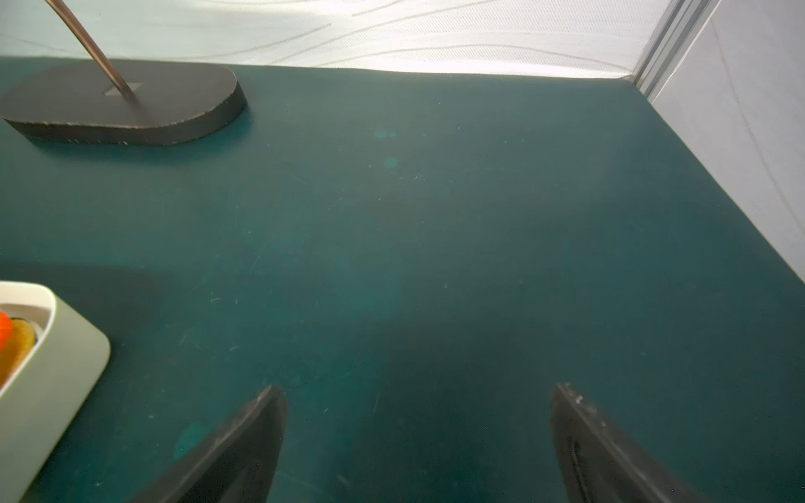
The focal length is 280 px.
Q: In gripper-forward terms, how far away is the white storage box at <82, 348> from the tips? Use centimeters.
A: approximately 4.4 centimeters
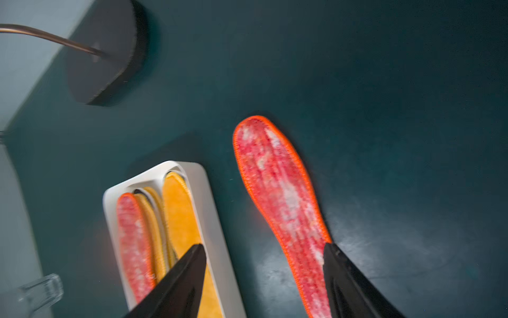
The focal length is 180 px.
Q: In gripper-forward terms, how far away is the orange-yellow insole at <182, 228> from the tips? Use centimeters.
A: approximately 10.5 centimeters
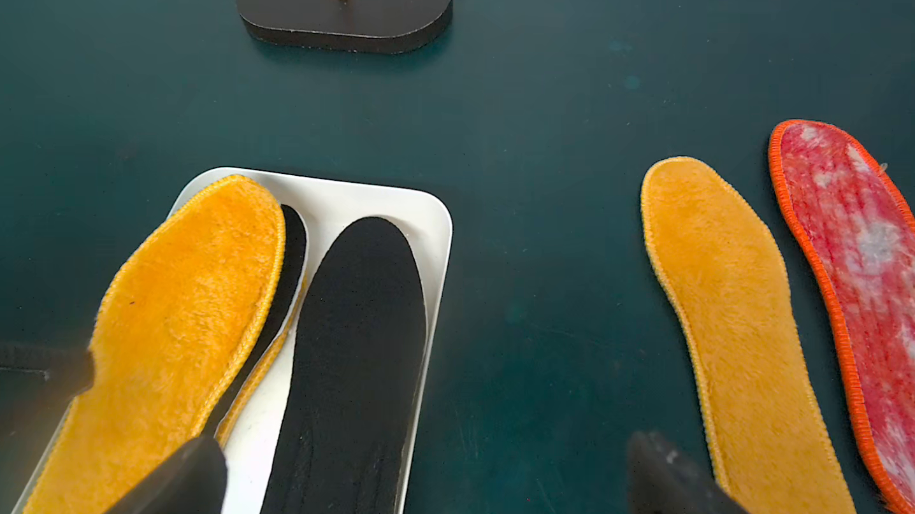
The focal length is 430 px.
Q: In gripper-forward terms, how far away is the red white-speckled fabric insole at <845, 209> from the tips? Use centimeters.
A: approximately 20.7 centimeters
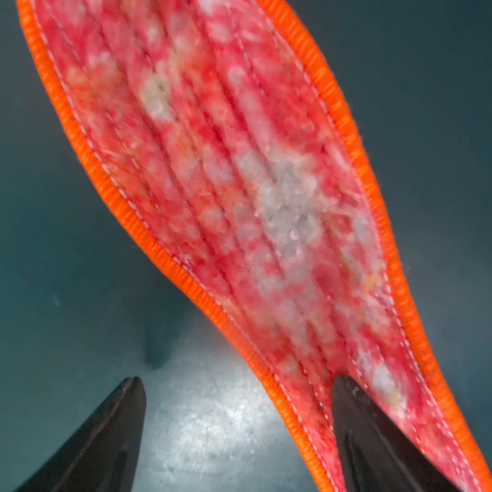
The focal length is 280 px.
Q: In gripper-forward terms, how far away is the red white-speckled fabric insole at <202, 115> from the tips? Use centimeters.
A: approximately 2.9 centimeters
